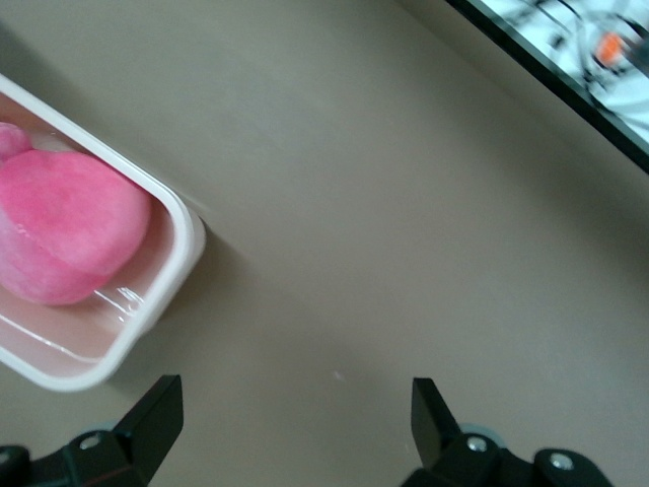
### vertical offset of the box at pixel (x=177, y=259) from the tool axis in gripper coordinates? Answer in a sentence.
The up/down offset of the box at pixel (x=177, y=259) from the tool axis, in the gripper's frame, is 0.021 meters up.

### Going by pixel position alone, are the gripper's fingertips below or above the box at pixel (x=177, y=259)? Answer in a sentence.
In the camera image, the gripper's fingertips are below the box at pixel (x=177, y=259).

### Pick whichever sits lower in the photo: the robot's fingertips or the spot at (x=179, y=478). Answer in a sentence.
The spot at (x=179, y=478) is lower in the photo.

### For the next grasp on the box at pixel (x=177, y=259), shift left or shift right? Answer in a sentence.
With the gripper as reference, the box at pixel (x=177, y=259) sits to the left.

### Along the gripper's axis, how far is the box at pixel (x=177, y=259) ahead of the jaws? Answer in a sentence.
Depth-wise, along the approach, the box at pixel (x=177, y=259) lies in front of the fingers by 0.220 meters.

